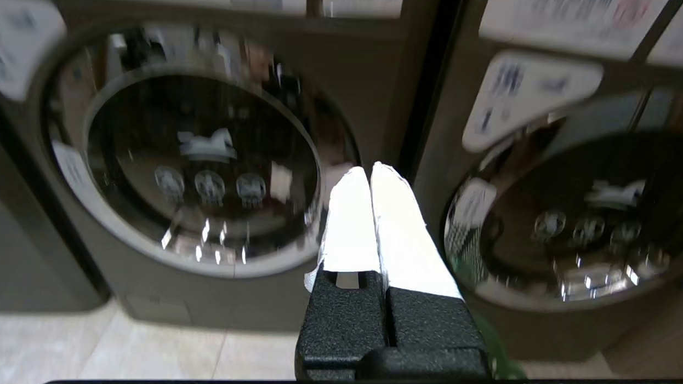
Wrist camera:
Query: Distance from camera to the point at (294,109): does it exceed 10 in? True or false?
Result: True
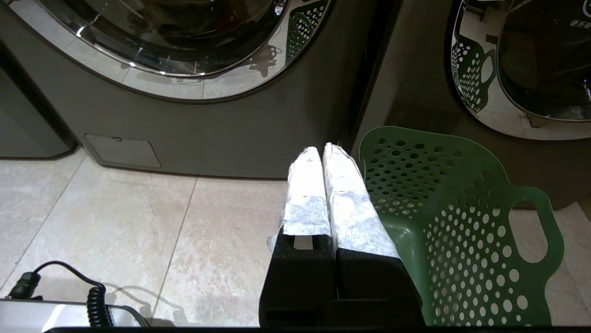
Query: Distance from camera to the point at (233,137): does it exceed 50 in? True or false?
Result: False
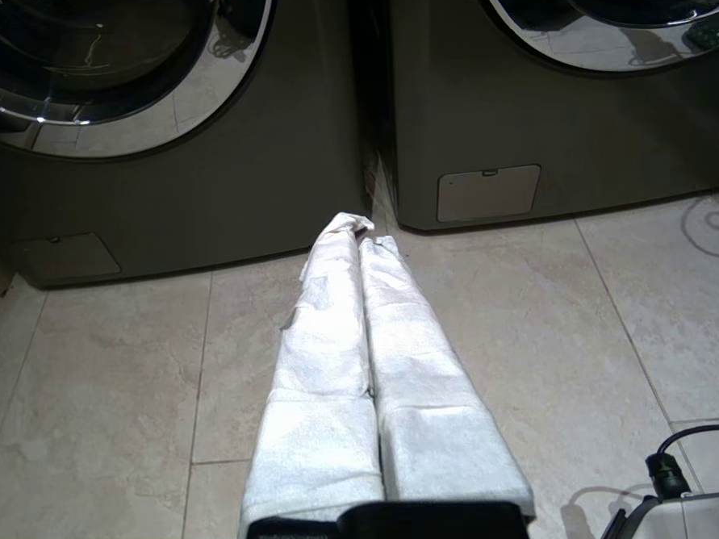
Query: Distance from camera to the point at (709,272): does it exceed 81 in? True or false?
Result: False
